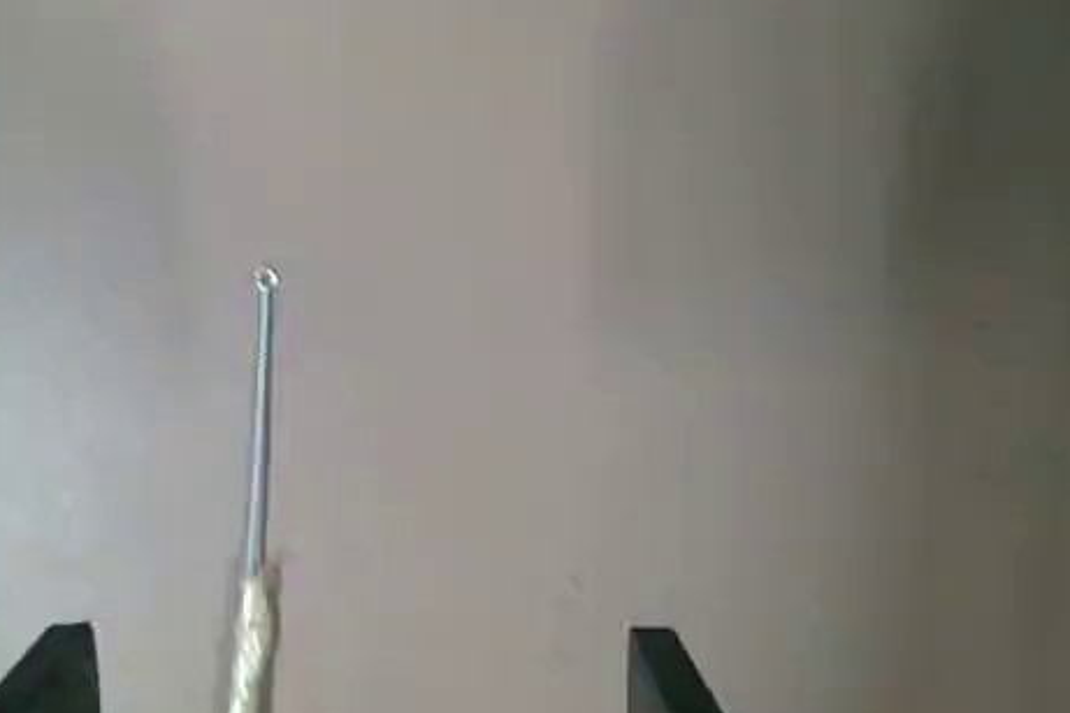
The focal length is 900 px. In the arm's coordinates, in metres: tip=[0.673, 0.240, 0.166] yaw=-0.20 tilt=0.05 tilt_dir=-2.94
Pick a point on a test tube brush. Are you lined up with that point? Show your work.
Test tube brush: pixel (251, 549)
Going straight down, the gripper lands at: (417, 414)
Error right in the image ≈ -0.059 m
Error up in the image ≈ -0.050 m
Image right, in the arm's axes = (cos(yaw), sin(yaw)) = (cos(-0.20), sin(-0.20)) = (0.980, -0.199)
Image up, in the arm's axes = (-sin(yaw), cos(yaw)) = (0.199, 0.980)
Move = error right × image right + error up × image up = -0.059 × (0.980, -0.199) + (-0.050) × (0.199, 0.980) = (-0.068, -0.037) m
Target = tip + move = (0.673, 0.240) + (-0.068, -0.037) = (0.605, 0.203) m
Length of the move = √((-0.068)² + (-0.037)²) = 0.077 m
Lined up (within 0.02 m)? 0.077 ≥ 0.02, so no
